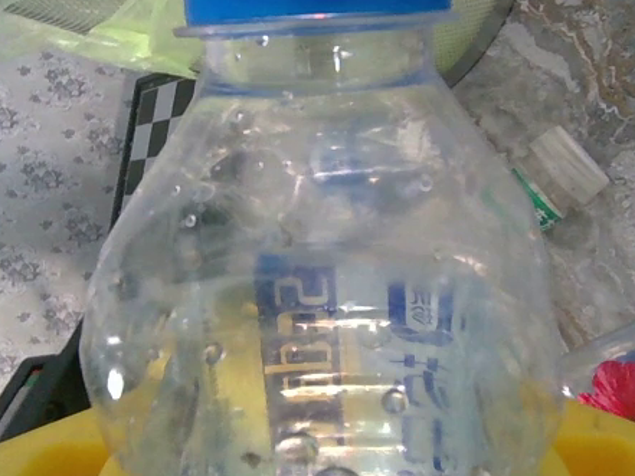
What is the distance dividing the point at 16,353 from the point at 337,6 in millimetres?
756

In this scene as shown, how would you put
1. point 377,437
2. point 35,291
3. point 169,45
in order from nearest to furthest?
point 377,437 < point 169,45 < point 35,291

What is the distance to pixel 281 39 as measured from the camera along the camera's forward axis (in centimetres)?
6.9

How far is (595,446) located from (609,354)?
0.592ft

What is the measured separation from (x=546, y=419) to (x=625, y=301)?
241mm

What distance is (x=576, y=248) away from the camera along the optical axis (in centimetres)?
29.6

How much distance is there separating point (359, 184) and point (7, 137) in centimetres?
69.4

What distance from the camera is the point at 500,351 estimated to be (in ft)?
0.211

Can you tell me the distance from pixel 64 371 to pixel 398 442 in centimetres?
11.9

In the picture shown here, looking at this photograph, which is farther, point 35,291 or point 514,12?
point 35,291

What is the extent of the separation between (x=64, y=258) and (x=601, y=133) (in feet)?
2.096

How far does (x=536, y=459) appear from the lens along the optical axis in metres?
0.066

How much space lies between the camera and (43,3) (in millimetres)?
214

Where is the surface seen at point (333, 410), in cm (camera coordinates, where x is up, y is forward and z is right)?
(-1.8, 5.9, 0.2)

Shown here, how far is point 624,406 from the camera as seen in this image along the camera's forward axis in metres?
0.222

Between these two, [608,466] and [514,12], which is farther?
[514,12]

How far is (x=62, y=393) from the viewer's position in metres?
0.149

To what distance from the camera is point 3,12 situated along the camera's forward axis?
212 millimetres

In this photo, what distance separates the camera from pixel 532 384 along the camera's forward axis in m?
0.067

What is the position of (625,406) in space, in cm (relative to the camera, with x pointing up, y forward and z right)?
(-6.6, 22.1, 12.1)

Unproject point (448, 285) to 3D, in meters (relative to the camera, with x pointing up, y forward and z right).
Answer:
(-0.005, 0.064, 0.015)

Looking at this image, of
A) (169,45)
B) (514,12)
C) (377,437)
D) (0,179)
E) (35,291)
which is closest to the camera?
(377,437)

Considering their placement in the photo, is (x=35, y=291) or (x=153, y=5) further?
(x=35, y=291)
